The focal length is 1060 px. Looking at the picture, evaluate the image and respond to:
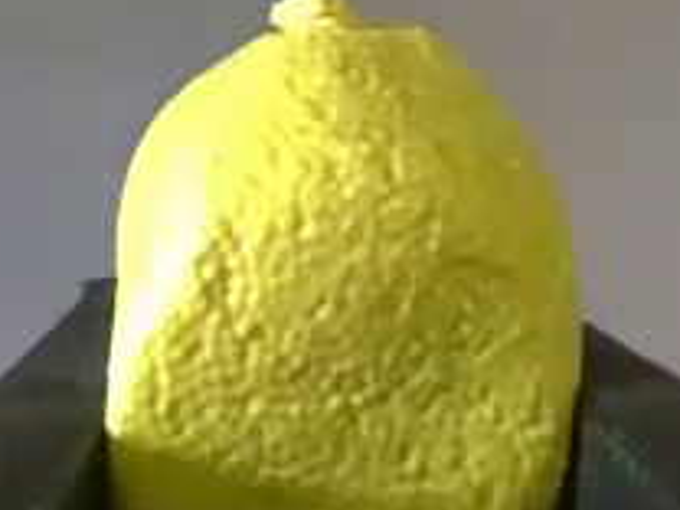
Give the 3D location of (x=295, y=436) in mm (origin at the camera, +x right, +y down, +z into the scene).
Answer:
(-3, 12, 74)

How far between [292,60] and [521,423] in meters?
0.031

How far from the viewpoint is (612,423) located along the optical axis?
78 mm

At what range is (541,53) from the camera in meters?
0.198

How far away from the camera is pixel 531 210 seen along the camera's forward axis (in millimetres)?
82

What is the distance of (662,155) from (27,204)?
12.0 centimetres

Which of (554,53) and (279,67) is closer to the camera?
(279,67)

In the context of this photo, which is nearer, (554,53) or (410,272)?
(410,272)

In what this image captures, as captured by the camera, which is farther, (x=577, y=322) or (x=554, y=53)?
(x=554, y=53)

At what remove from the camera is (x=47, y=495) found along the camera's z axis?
0.064m

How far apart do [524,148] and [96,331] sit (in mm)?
40

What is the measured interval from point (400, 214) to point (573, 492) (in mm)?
24

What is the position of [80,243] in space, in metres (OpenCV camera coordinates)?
(-0.044, -0.002, 0.176)

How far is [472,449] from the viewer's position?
0.077 m

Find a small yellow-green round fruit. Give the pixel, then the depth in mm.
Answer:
(344, 361), 75 mm

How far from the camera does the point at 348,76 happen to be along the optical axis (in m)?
0.079

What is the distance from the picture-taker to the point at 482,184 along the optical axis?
0.079m

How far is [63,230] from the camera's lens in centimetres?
17.5
